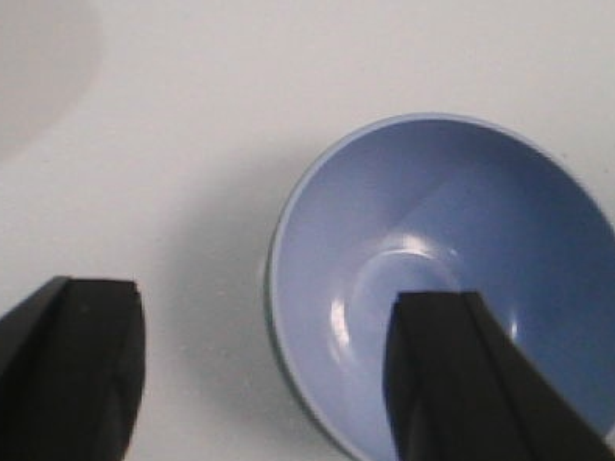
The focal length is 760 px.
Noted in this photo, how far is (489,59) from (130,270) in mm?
191

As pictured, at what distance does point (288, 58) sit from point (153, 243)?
105 mm

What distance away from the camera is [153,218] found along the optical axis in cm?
32.6

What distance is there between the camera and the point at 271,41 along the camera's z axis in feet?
1.137

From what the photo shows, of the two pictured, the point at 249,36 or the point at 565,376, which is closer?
the point at 565,376

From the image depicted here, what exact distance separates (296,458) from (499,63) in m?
0.199

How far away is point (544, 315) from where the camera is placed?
0.307 meters

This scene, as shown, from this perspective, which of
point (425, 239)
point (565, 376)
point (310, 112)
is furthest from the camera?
point (310, 112)

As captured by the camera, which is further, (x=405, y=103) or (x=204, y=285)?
(x=405, y=103)

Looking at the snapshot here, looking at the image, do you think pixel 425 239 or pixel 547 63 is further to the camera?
pixel 547 63

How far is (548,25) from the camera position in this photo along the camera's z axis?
36.5 cm

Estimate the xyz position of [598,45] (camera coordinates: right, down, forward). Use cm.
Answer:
(13.9, -8.8, 36.7)

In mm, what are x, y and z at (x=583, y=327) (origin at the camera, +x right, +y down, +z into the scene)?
(102, 35, 292)

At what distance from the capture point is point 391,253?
0.317 m

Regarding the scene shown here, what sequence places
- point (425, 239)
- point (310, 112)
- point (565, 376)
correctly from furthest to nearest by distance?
point (310, 112)
point (425, 239)
point (565, 376)

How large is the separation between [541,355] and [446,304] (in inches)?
8.24

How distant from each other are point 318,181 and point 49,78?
143 mm

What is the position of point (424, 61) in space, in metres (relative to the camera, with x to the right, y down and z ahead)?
(0.055, -0.079, 0.354)

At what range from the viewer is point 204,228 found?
328mm

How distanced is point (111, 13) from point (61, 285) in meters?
0.259

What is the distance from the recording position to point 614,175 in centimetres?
35.6

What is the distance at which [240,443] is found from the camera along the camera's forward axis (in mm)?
316

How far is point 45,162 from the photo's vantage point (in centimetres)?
32.4
